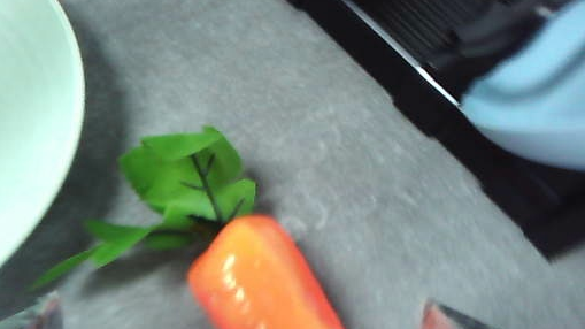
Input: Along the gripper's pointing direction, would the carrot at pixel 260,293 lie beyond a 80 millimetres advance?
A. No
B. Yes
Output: A
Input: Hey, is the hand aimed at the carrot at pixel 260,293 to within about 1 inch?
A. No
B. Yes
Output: B
